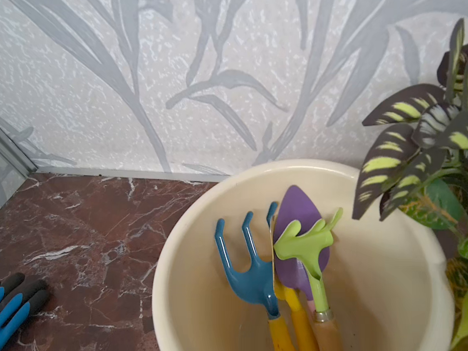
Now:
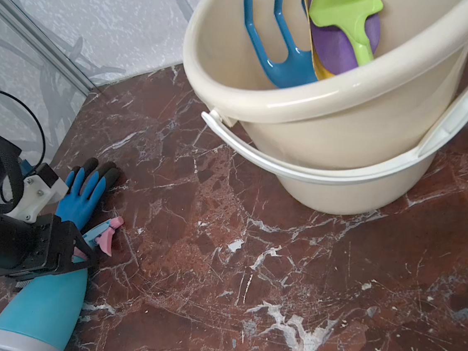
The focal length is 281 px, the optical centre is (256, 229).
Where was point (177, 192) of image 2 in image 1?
[116, 339]
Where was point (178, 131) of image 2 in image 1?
[126, 258]
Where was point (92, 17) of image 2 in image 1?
[50, 116]
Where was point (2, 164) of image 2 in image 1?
moved
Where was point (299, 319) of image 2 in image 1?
out of view
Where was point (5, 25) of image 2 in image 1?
out of view
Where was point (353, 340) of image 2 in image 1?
out of view
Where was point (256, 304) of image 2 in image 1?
out of view
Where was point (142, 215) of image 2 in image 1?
out of view
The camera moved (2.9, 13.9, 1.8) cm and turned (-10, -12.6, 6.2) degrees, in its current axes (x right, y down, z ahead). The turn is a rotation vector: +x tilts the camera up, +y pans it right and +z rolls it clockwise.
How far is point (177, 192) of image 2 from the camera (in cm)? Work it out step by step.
In image 1: (116, 339)
Lens distortion: small, but non-square pixels can throw off triangulation
Estimated depth ≈ 43.1 cm
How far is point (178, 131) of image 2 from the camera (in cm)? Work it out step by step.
In image 1: (126, 258)
Lens distortion: small, but non-square pixels can throw off triangulation
Estimated depth ≈ 49.5 cm
